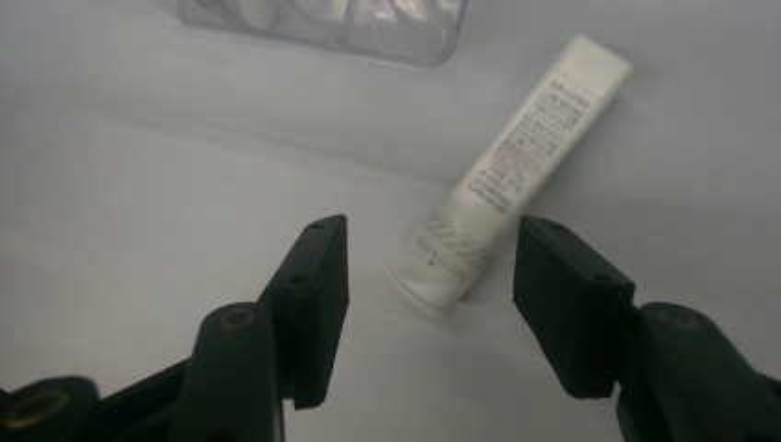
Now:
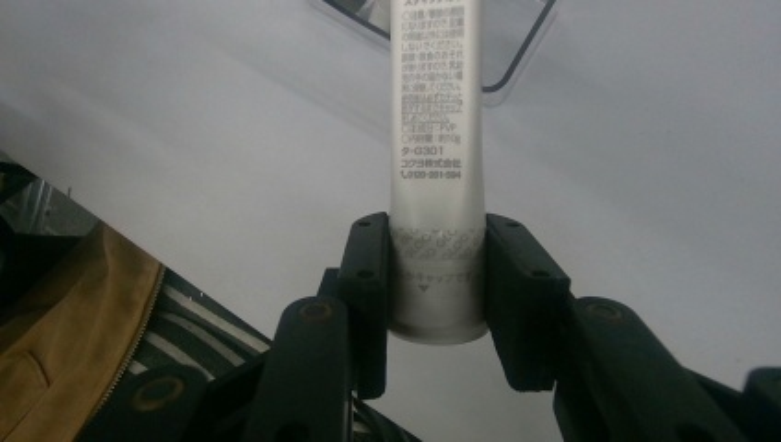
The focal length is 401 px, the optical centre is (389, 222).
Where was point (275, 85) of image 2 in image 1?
[161, 136]
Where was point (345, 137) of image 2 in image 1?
[254, 173]
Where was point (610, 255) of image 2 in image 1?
[720, 233]
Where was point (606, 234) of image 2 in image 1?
[697, 198]
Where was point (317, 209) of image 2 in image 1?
[238, 287]
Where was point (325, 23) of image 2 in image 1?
[204, 40]
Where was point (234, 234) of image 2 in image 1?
[142, 355]
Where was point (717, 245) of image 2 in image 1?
out of view
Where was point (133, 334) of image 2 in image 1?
out of view
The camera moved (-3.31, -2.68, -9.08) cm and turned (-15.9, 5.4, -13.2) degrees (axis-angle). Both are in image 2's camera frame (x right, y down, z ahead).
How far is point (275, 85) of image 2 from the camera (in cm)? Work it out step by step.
In image 1: (161, 136)
Lens distortion: small
Without the rotation = (161, 136) rotated by (15.9, -5.4, 13.2) degrees = (119, -69)
Disparity in x = 119 - 275 = -156 px
Pixels from centre = 119 - 389 = -270 px
Depth = (focal length * move right - pixels from centre * move ahead) / disparity = (401 * (-3.31) - (-270) * (-9.08)) / (-156) = (-1327.31 - 2451.6) / (-156) = -3778.91 / (-156) = 24.2 cm
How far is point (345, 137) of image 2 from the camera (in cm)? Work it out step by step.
In image 1: (254, 173)
Lens distortion: small
Without the rotation = (254, 173) rotated by (15.9, -5.4, 13.2) degrees = (227, 10)
Disparity in y = 10 - 137 = -127 px
Pixels from centre = 10 - 222 = -212 px
Depth = (focal length * move down - pixels from centre * move ahead) / disparity = (401 * (-2.68) - (-212) * (-9.08)) / (-127) = (-1074.68 - 1924.96) / (-127) = -2999.64 / (-127) = 23.6 cm
